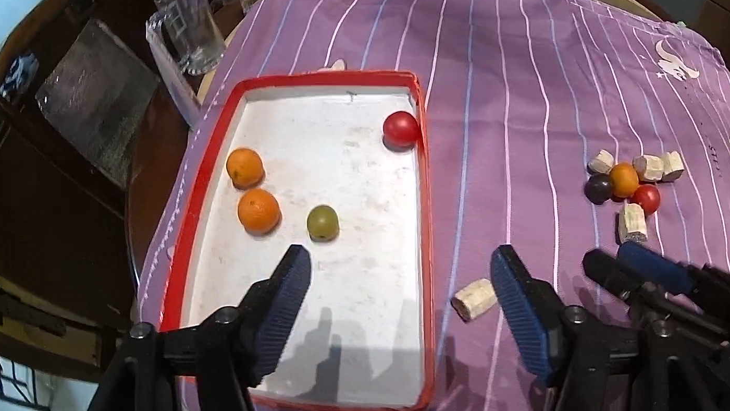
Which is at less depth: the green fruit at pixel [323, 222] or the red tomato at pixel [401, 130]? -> The green fruit
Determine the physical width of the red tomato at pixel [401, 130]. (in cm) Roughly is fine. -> Around 3 cm
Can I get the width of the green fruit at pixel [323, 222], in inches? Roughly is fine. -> Around 1 in
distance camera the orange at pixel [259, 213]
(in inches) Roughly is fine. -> Around 9 in
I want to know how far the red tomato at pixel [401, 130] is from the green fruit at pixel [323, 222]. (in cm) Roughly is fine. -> Around 10 cm
